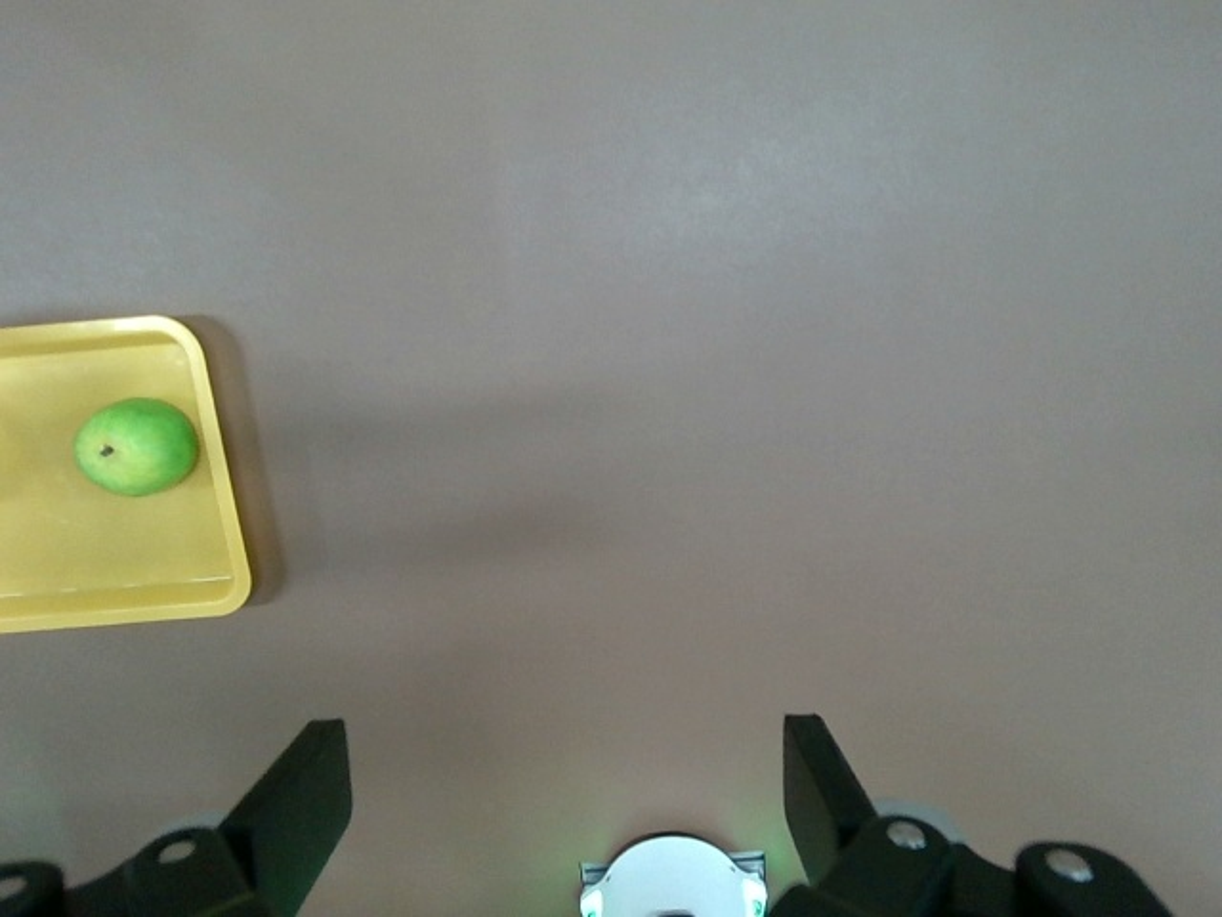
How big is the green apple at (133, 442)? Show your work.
Actual span: about 7.7 cm
Opposite edges: (114, 403), (157, 490)
Span in pixels = sqrt((157 - 114)^2 + (490 - 403)^2) = 97 px
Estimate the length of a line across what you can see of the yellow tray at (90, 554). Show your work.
Actual span: about 26.6 cm
Opposite edges: (103, 321), (126, 622)
Span in pixels = sqrt((126 - 103)^2 + (622 - 321)^2) = 302 px
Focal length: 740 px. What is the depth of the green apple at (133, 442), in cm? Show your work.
Distance from the camera = focal length * actual span / span in pixels = 740 * 7.7 / 97 = 58.7 cm
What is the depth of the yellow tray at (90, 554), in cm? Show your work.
Distance from the camera = focal length * actual span / span in pixels = 740 * 26.6 / 302 = 65.2 cm
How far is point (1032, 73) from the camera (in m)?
0.566
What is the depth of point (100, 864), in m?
0.759
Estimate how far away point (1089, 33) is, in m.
0.558
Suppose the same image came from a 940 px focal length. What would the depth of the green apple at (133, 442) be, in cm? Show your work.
Distance from the camera = focal length * actual span / span in pixels = 940 * 7.7 / 97 = 74.6 cm
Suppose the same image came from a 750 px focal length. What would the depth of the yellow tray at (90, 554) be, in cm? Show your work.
Distance from the camera = focal length * actual span / span in pixels = 750 * 26.6 / 302 = 66.1 cm
